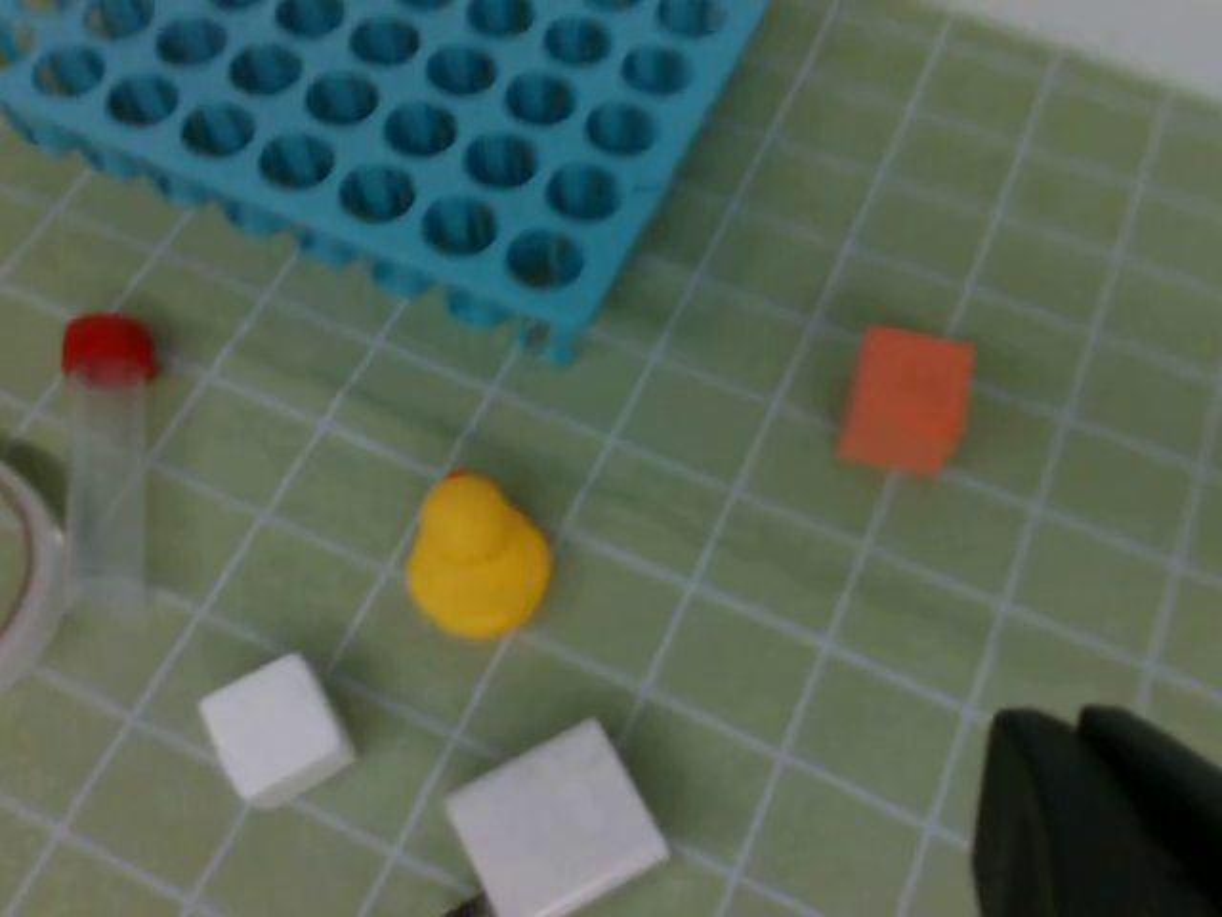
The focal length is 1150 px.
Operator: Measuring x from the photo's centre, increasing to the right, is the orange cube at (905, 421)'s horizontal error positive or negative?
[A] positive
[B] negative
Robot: A
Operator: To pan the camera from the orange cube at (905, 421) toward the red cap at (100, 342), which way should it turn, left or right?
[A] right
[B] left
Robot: B
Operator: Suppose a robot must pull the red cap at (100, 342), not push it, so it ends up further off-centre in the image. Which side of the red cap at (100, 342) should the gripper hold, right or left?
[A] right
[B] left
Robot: B
